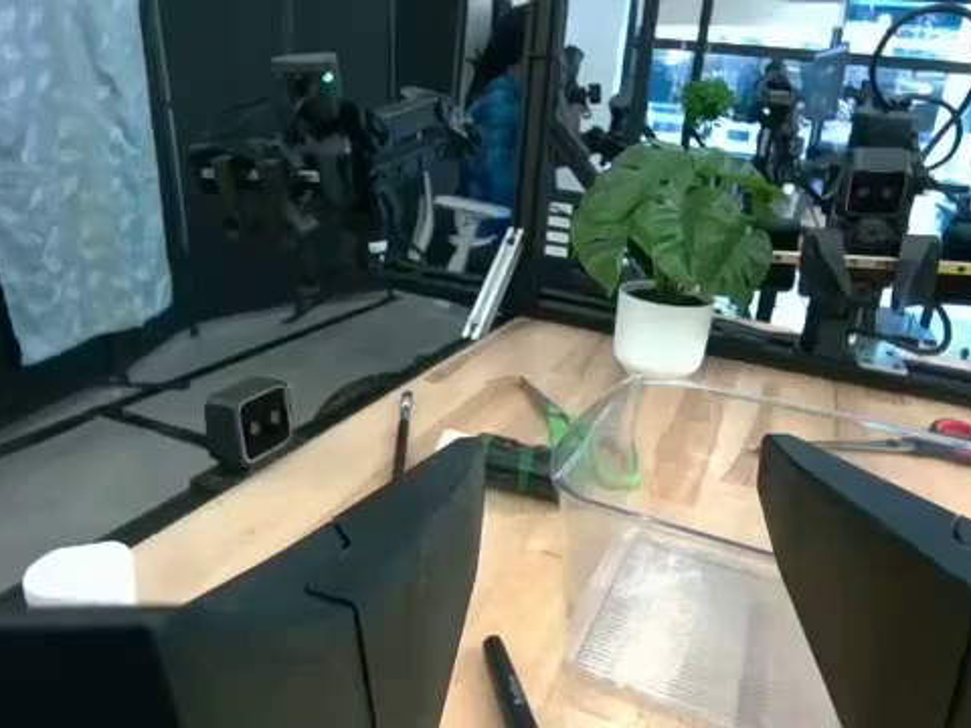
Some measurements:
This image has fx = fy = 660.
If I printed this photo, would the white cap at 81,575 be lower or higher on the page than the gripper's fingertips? Lower
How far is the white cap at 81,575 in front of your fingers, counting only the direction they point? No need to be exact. About 0.06 metres
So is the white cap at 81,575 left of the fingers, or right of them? Left
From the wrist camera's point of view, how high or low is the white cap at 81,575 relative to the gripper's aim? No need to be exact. Down: 0.07 metres
